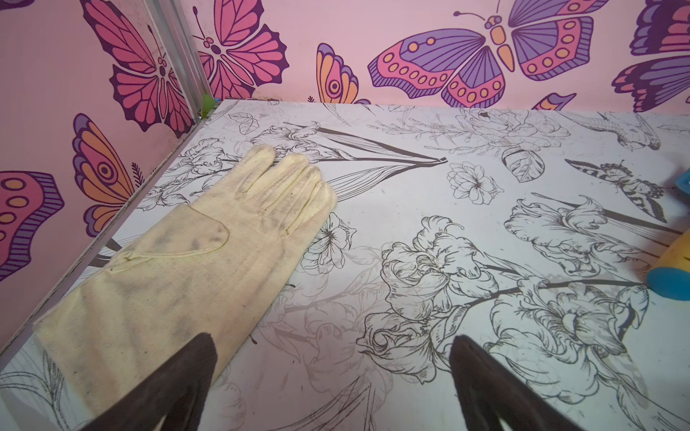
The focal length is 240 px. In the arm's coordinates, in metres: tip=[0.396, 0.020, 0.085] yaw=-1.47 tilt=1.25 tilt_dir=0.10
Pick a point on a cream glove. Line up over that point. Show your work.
Cream glove: at (179, 260)
Going straight down, the gripper lands at: (335, 390)
Offset right in the picture ≈ -0.129 m
Offset up in the picture ≈ 0.084 m
Picture right, in the arm's axes = (cos(yaw), sin(yaw)) = (cos(-1.47), sin(-1.47)) = (0.101, -0.995)
Picture up, in the arm's axes = (-sin(yaw), cos(yaw)) = (0.995, 0.101)
Move = offset right × picture right + offset up × picture up = -0.129 × (0.101, -0.995) + 0.084 × (0.995, 0.101) = (0.071, 0.137) m
New position = tip + move = (0.396, 0.020) + (0.071, 0.137) = (0.467, 0.157) m
Distance to move = √(0.071² + 0.137²) = 0.154 m
Lined up to begin with (within 0.02 m)? 0.154 ≥ 0.02, so no
